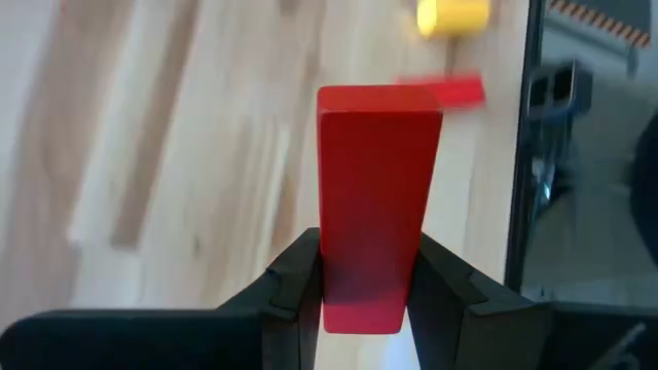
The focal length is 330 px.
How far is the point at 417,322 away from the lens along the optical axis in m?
0.09

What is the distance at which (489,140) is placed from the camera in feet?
1.08

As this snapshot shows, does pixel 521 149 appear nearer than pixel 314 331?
No

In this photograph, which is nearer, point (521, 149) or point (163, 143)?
point (163, 143)

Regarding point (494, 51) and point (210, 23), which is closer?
point (210, 23)

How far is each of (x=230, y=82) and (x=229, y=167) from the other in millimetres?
66

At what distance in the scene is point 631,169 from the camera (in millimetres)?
389

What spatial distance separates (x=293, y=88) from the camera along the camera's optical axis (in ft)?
0.90

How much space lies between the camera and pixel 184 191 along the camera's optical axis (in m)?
0.24

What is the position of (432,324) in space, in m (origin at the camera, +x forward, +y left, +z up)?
(0.080, -0.024, -0.033)

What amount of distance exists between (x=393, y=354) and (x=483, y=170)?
19.0cm

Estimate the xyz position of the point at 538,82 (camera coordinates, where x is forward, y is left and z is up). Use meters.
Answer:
(0.328, -0.205, 0.105)

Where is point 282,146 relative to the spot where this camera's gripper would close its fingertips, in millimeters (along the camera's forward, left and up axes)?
(157, 49, 52)

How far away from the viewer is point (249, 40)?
266mm

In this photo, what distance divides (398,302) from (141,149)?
218mm

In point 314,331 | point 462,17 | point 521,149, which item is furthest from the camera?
point 521,149

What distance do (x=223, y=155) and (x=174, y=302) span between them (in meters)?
0.11

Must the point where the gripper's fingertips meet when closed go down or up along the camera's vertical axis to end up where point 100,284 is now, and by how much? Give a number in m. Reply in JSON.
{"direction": "down", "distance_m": 0.046}

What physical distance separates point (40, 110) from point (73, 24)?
0.07 m

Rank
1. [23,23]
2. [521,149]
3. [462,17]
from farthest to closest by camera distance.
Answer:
[521,149] → [462,17] → [23,23]

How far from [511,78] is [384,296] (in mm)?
336

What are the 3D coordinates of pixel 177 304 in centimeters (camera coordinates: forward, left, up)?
(23.5, 10.9, -8.3)

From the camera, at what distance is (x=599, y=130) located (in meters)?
0.37

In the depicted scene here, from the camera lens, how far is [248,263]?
9.91 inches

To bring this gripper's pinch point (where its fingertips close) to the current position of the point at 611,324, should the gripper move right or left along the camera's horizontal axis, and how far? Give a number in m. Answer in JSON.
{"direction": "right", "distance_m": 0.021}

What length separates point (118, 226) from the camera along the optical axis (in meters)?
0.23

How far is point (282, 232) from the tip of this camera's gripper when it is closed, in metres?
0.16
